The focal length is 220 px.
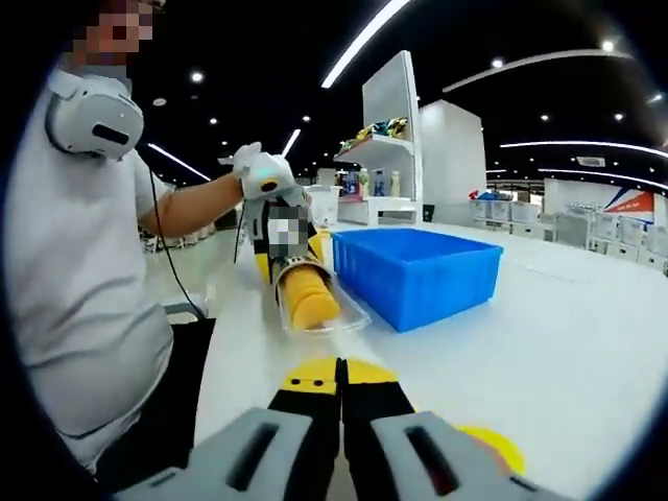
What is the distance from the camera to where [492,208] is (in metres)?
2.24

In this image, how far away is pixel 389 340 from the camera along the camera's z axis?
19.0 centimetres

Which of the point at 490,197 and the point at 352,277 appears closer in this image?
the point at 352,277

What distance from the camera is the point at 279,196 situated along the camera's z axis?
316 mm

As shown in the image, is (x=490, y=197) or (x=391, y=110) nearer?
(x=391, y=110)

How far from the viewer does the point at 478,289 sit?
22.5 centimetres

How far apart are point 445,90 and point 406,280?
3.65m

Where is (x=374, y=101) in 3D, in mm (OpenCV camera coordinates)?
(249, -1295, 1576)

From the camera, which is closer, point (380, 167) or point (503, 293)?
point (503, 293)

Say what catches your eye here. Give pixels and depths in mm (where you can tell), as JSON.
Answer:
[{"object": "white shirt", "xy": [73, 282]}, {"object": "can", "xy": [309, 295], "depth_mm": 176}, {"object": "yellow lid", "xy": [492, 445]}, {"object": "blue box", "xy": [418, 269], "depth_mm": 180}]

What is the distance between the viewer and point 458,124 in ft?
8.71

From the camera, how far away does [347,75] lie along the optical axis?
2467 mm

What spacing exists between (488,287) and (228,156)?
22.160 feet

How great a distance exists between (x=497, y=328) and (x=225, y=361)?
268 mm

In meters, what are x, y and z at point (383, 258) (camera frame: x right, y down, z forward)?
(0.037, 0.007, 0.210)

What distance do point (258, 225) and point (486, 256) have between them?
31.0 cm

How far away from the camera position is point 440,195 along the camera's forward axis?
2803mm

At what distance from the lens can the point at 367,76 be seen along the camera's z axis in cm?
247.1
